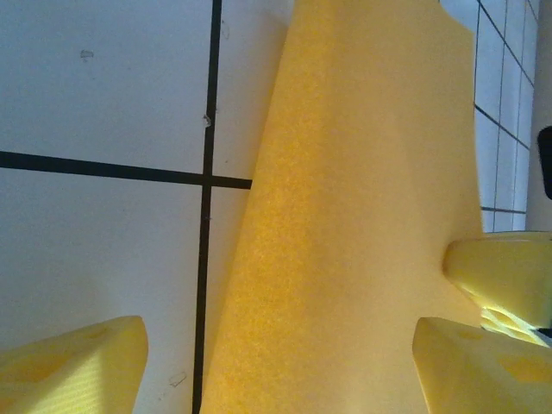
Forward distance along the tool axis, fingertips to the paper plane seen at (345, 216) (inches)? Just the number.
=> 1.9
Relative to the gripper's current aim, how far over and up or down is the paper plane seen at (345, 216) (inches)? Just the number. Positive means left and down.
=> -1.0, -0.5
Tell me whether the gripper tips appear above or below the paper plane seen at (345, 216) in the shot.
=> below
